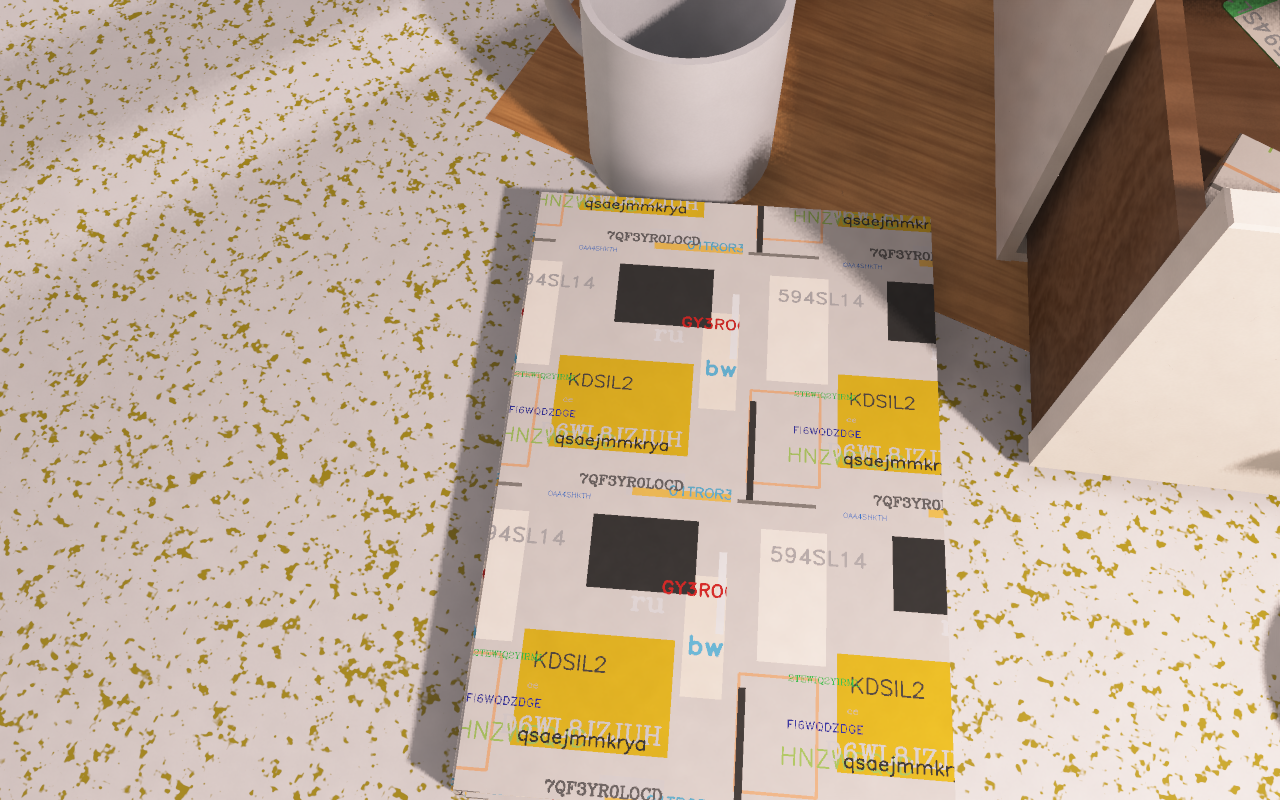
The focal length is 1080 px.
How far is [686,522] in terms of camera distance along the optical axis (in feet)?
1.208

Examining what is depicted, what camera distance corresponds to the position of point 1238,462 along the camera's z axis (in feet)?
1.204

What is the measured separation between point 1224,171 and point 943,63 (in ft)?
0.425

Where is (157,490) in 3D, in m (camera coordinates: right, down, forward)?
(-0.177, 0.033, 0.397)

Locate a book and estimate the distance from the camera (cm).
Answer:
[716,514], 36.9 cm

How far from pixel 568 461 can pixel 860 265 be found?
0.445 feet

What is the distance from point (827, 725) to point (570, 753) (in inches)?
3.18

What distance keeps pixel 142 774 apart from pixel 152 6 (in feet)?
1.130

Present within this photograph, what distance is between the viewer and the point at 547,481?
37.5 centimetres

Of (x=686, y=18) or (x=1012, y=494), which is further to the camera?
(x=686, y=18)

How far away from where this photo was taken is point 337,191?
1.494 ft

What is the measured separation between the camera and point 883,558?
36.2 cm

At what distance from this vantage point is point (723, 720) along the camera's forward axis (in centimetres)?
34.0

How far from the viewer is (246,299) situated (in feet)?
1.419

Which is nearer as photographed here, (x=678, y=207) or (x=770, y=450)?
(x=770, y=450)

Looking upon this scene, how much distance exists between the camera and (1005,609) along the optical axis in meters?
0.377

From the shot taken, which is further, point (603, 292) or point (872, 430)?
point (603, 292)

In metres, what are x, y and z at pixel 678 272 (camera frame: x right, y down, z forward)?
(0.015, -0.049, 0.412)
